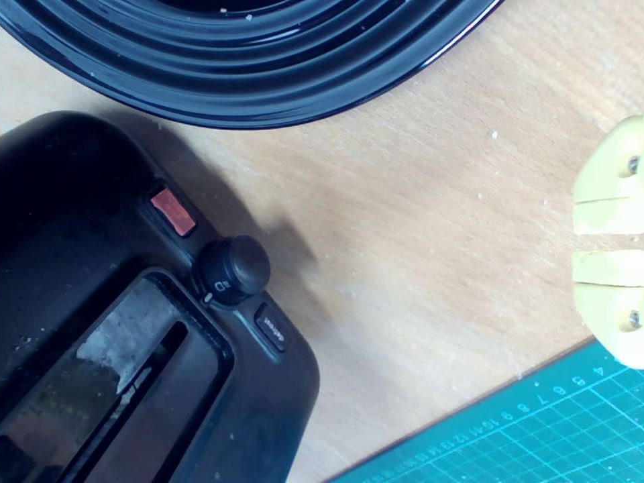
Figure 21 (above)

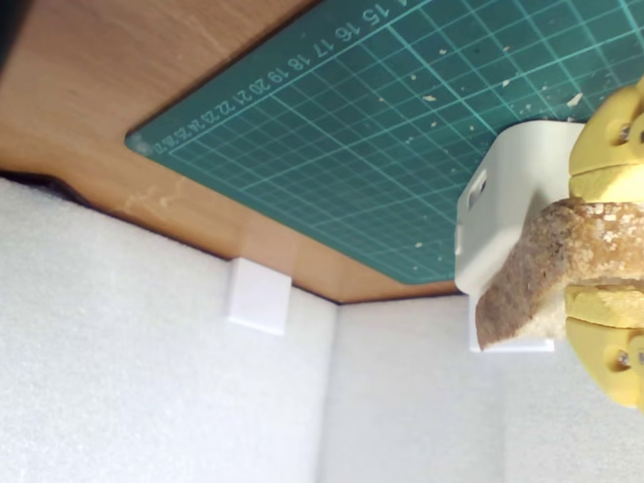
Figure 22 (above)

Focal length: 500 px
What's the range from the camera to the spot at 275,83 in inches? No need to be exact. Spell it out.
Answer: nine inches
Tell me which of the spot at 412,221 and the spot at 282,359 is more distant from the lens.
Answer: the spot at 282,359
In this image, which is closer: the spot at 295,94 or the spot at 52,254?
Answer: the spot at 295,94
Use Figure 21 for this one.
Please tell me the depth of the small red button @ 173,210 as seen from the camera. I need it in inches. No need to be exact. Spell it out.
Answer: ten inches
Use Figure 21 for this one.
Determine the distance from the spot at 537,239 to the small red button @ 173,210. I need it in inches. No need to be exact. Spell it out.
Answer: seven inches
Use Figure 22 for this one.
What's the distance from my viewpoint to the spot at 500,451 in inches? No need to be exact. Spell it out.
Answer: sixteen inches
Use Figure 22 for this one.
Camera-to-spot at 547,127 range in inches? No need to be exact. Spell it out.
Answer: nine inches
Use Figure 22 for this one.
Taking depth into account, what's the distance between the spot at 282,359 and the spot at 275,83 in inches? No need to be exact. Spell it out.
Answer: thirteen inches
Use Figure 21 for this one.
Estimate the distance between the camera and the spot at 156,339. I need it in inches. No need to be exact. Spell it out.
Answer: eight inches
